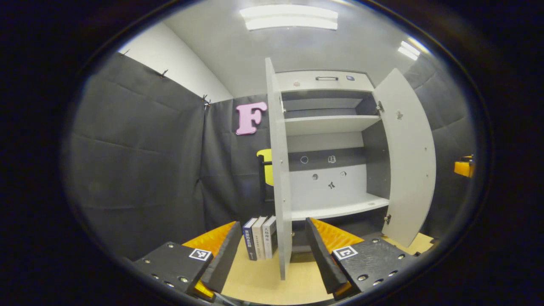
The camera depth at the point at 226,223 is 216 mm.
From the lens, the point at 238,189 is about 221 mm away.
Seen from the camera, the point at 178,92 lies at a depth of 185 mm.
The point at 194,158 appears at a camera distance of 227 mm.
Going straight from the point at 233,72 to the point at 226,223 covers 500 mm.
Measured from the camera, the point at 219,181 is 229 mm away.
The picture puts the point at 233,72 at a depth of 379 mm.
